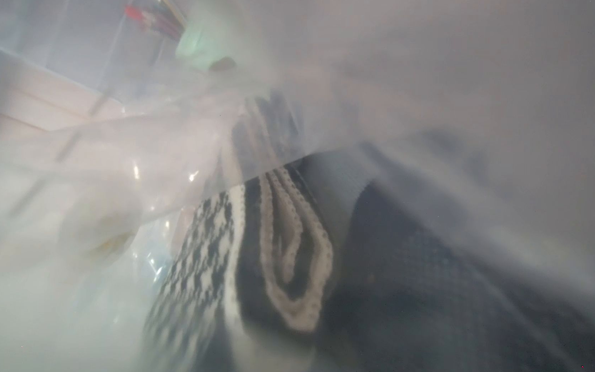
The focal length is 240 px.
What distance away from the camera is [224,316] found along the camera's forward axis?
0.289 feet

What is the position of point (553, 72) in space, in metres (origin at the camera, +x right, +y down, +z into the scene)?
(0.114, -0.048, 0.122)

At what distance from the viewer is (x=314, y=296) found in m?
0.094

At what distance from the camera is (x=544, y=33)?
0.129m

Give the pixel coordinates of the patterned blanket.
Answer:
(276,252)

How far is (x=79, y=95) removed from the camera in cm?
42.3

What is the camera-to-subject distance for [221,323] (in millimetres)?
85

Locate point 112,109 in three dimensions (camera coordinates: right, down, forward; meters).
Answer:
(-0.373, -0.144, 0.439)

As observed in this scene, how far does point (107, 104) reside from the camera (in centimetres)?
44.0

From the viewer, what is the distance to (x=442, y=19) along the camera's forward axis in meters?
0.177

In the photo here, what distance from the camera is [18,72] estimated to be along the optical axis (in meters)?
0.372

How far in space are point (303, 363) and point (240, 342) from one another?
22 millimetres
